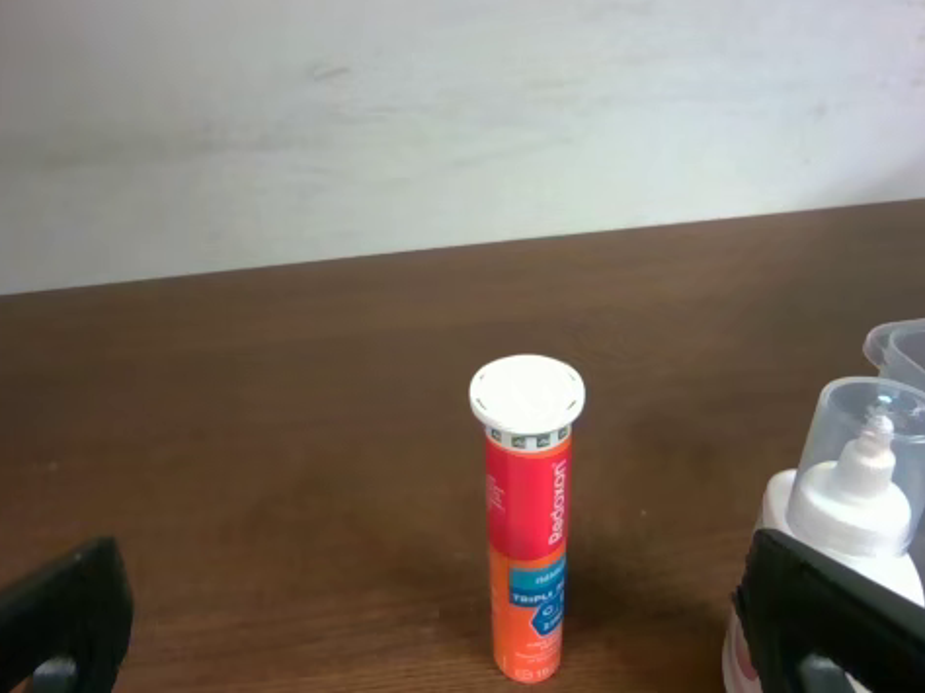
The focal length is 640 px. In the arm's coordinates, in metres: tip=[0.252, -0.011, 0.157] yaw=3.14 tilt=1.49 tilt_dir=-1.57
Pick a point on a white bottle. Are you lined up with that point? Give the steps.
White bottle: pixel (844, 504)
Where the gripper would land if lowered straight down: below the picture
Gap right in the picture ≈ 0.116 m
Gap up in the picture ≈ 0.071 m
Picture right, in the arm's axes = (cos(yaw), sin(yaw)) = (cos(3.14), sin(3.14)) = (-1.000, 0.002)
Picture up, in the arm's axes = (-sin(yaw), cos(yaw)) = (-0.002, -1.000)
Move = gap right × picture right + gap up × picture up = 0.116 × (-1.000, 0.002) + 0.071 × (-0.002, -1.000) = (-0.116, -0.071) m
New position = tip + move = (0.252, -0.011) + (-0.116, -0.071) = (0.136, -0.082) m
Distance to move = √((-0.116)² + (-0.071)²) = 0.136 m
Lined up (within 0.02 m)? 0.136 ≥ 0.02, so no
